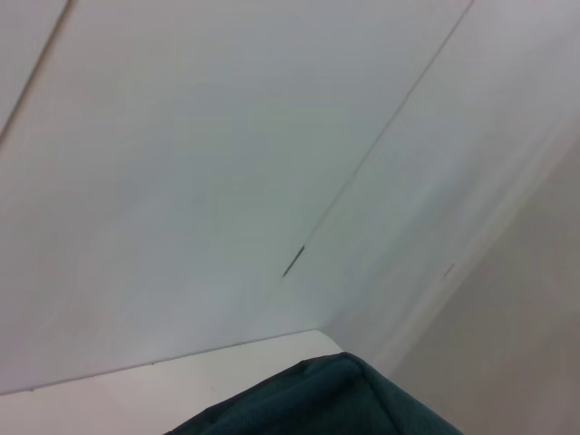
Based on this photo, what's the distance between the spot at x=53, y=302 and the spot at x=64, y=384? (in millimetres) I get 108 millimetres.
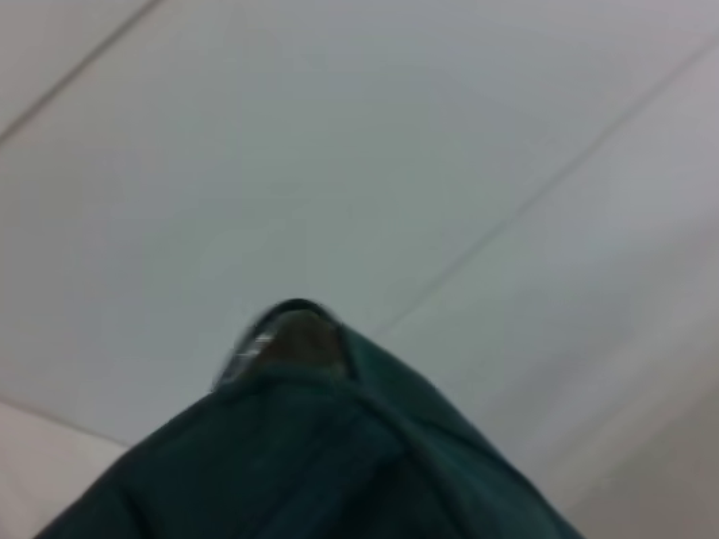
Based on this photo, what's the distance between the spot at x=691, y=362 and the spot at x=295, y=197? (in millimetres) I get 1056 millimetres.
